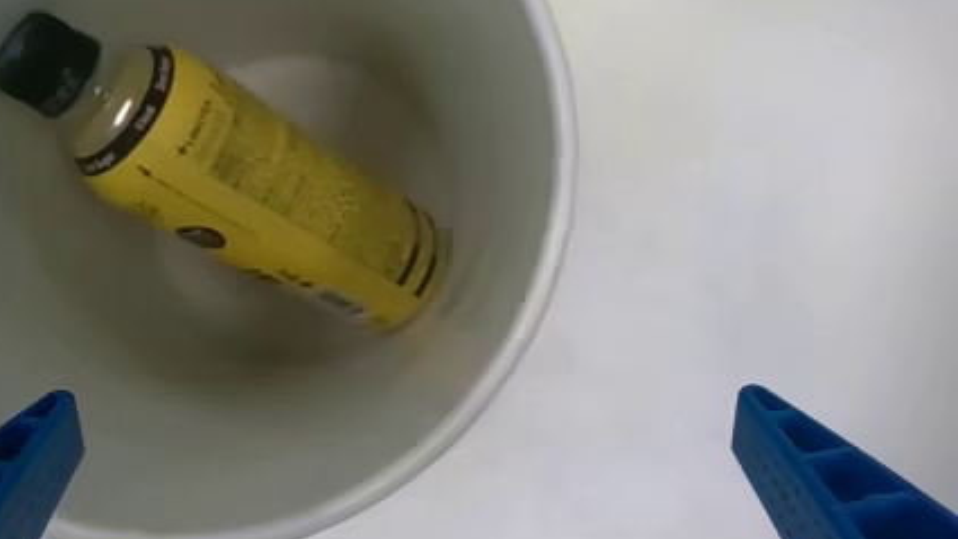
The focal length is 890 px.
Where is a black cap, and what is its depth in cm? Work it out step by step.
Position in the image: (46, 64)
Opposite edges: (5, 41), (83, 85)
Size in pixels = sqrt((83 - 5)^2 + (85 - 41)^2) = 90 px
Real size: about 2.9 cm
Distance from the camera = focal length * real size / size in pixels = 890 * 2.9 / 90 = 28.7 cm
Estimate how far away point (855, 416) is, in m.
0.440
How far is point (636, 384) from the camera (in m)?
0.443
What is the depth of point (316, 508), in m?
0.220
